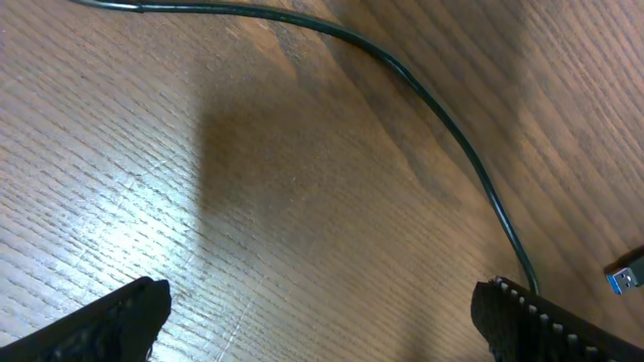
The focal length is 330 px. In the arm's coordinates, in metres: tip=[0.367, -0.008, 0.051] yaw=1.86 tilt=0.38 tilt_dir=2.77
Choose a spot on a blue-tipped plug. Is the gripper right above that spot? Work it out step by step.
Blue-tipped plug: pixel (627, 277)
Going straight down, the gripper lands at: (291, 232)
Error right in the picture ≈ 0.211 m
Error up in the picture ≈ -0.041 m
Picture right, in the arm's axes = (cos(yaw), sin(yaw)) = (cos(1.86), sin(1.86)) = (-0.285, 0.958)
Picture up, in the arm's axes = (-sin(yaw), cos(yaw)) = (-0.958, -0.285)
Move = error right × picture right + error up × picture up = 0.211 × (-0.285, 0.958) + (-0.041) × (-0.958, -0.285) = (-0.021, 0.214) m
Goal = tip + move = (0.367, -0.008) + (-0.021, 0.214) = (0.346, 0.206) m
Length of the move = √((-0.021)² + 0.214²) = 0.215 m
Lined up (within 0.02 m)? 0.215 ≥ 0.02, so no
